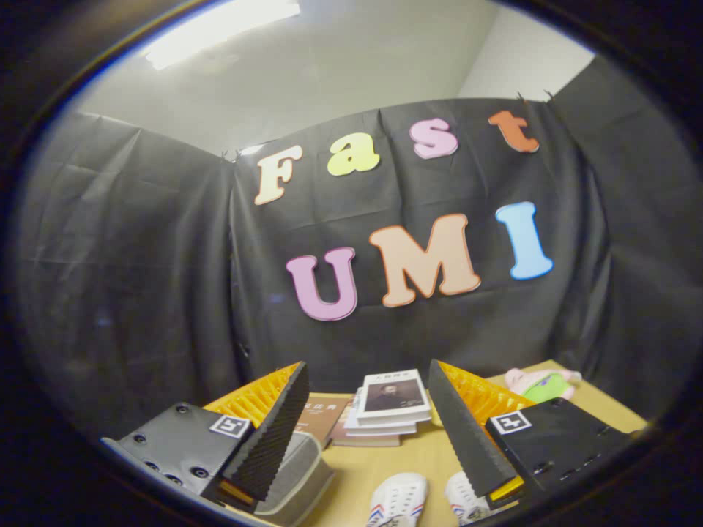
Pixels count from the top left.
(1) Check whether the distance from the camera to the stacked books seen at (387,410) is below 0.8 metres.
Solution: yes
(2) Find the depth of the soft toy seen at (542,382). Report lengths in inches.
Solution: About 13.7 inches from the camera.
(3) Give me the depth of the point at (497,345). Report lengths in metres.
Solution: Close to 0.702 metres.
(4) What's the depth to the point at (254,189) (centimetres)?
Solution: The point at (254,189) sits about 113.4 centimetres away.
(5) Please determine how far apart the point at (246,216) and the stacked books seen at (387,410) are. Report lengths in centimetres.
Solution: approx 110.2 centimetres
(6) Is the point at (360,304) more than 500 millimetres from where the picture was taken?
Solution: yes
